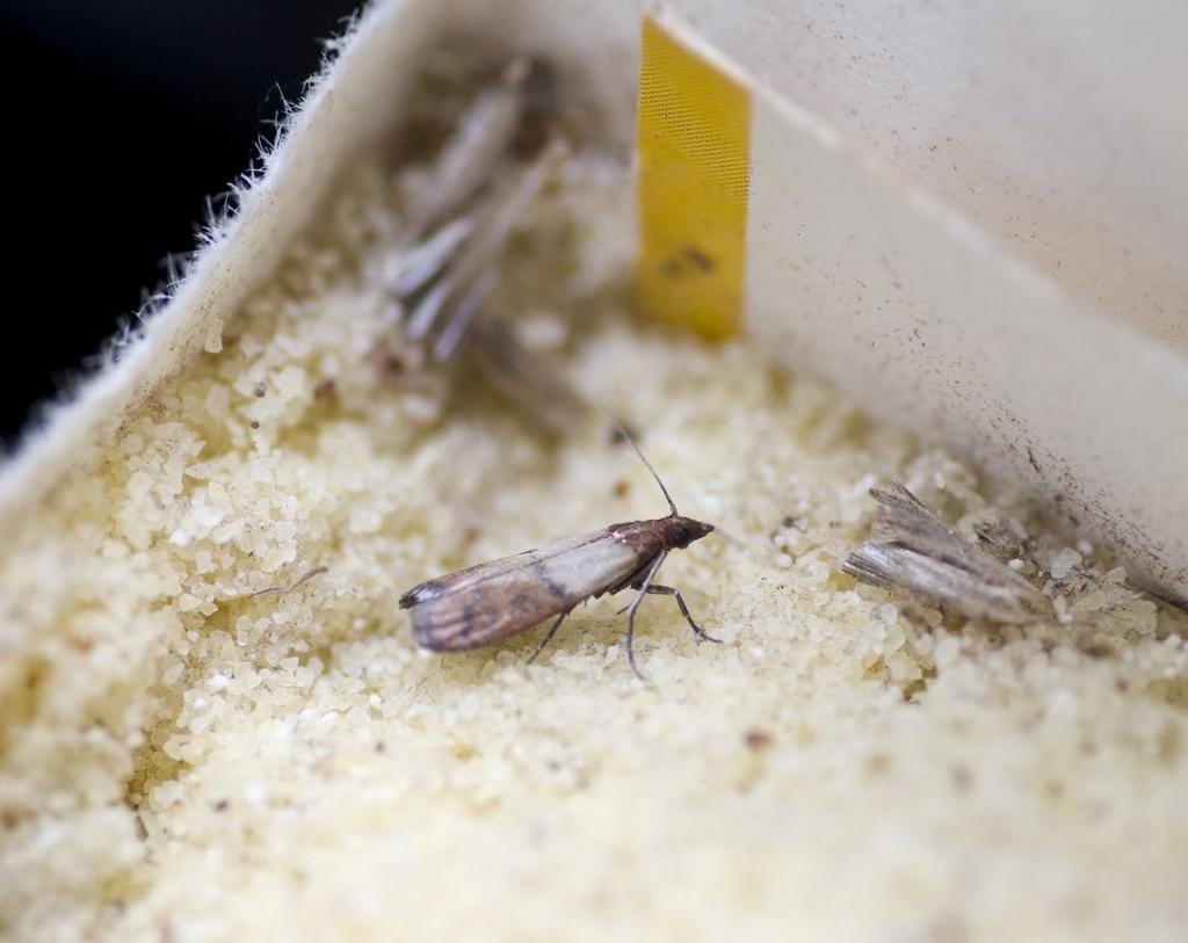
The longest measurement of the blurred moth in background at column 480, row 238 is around 10 mm.
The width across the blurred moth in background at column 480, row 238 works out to 3 mm.
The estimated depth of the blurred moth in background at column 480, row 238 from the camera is 54 mm.
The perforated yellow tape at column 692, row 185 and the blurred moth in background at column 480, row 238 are 8 mm apart.
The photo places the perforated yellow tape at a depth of 49 mm.
